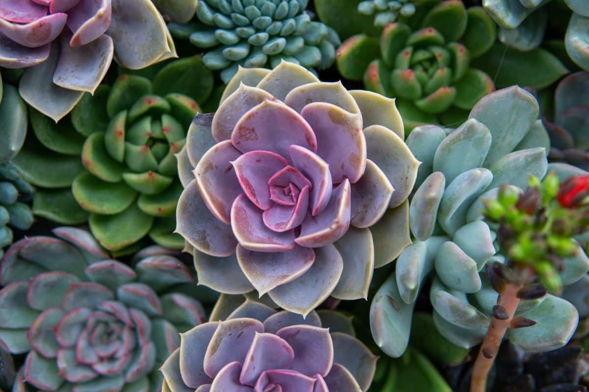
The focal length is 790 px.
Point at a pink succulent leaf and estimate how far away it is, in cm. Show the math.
Position in the image: (273, 130)
Edges: (233, 129), (312, 132)
Apparent span = sqrt((312 - 233)**2 + (132 - 129)**2) = 79 px
True span ~ 3.5 cm
Distance from the camera = focal length * true span / apparent span = 790 * 3.5 / 79 = 35.0 cm
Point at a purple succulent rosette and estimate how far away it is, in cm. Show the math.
Position in the image: (294, 188)
Edges: (215, 288), (372, 93)
Apparent span = sqrt((372 - 215)**2 + (288 - 93)**2) = 250 px
True span ~ 11.2 cm
Distance from the camera = focal length * true span / apparent span = 790 * 11.2 / 250 = 35.4 cm
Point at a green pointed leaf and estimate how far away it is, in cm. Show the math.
Position in the image: (120, 227)
Edges: (92, 232), (152, 221)
Apparent span = sqrt((152 - 92)**2 + (232 - 221)**2) = 61 px
True span ~ 3.2 cm
Distance from the camera = focal length * true span / apparent span = 790 * 3.2 / 61 = 41.4 cm
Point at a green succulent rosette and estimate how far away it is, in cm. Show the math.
Position in the image: (118, 155)
Edges: (60, 222), (201, 60)
Apparent span = sqrt((201 - 60)**2 + (222 - 60)**2) = 215 px
True span ~ 11.2 cm
Distance from the camera = focal length * true span / apparent span = 790 * 11.2 / 215 = 41.2 cm
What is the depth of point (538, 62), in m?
0.416
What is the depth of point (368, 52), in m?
0.426
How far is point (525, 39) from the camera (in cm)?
40.5
